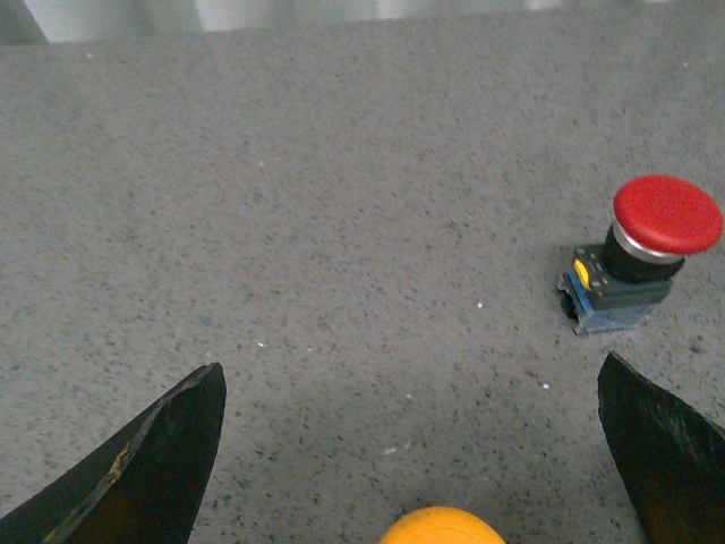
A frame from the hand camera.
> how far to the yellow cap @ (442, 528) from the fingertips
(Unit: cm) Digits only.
4.8
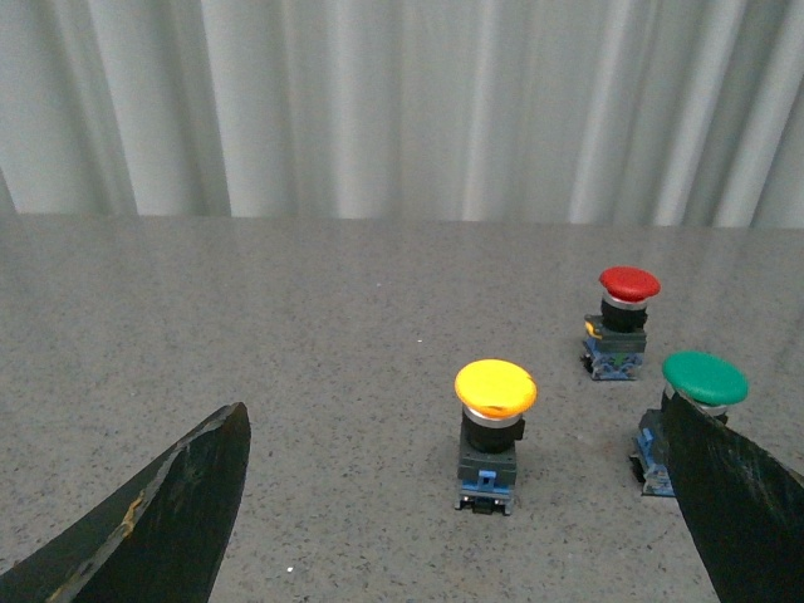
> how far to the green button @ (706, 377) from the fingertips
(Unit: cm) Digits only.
20.2
